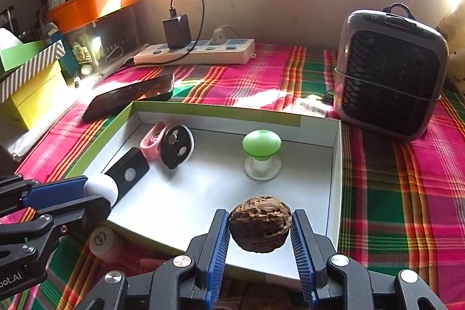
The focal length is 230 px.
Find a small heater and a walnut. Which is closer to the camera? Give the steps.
Small heater: at (391, 59), depth ≈ 18.0 cm
Walnut: at (260, 222), depth ≈ 10.3 cm
Comparison: 10.3 < 18.0
Closer to the camera: walnut
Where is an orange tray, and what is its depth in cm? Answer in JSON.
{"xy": [83, 10], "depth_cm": 33.4}
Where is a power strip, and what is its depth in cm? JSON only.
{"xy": [235, 51], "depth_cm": 37.4}
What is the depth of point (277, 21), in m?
0.450
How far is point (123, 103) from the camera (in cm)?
29.9
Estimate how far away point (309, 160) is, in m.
0.216
